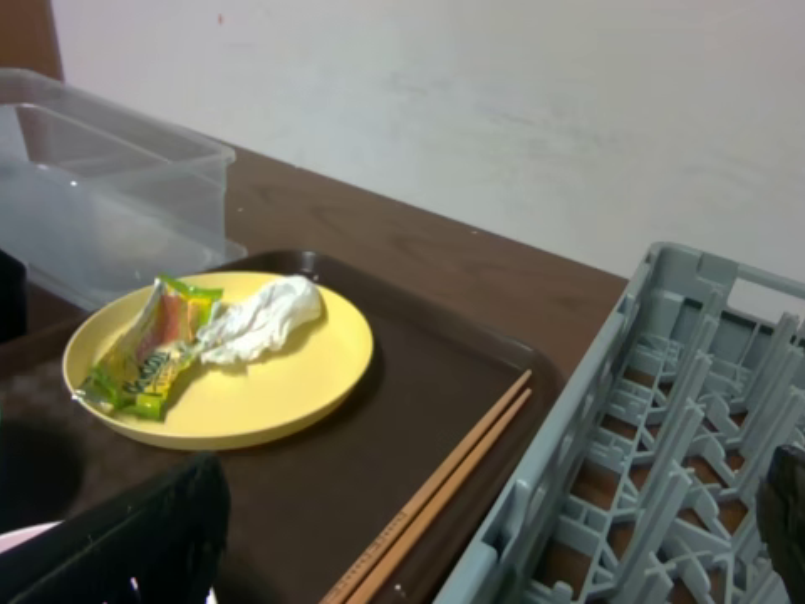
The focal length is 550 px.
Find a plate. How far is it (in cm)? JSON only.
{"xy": [242, 405], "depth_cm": 33.3}
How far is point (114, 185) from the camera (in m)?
0.353
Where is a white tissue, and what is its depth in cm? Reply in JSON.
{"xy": [252, 326], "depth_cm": 37.7}
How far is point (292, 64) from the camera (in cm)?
68.7
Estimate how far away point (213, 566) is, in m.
0.092
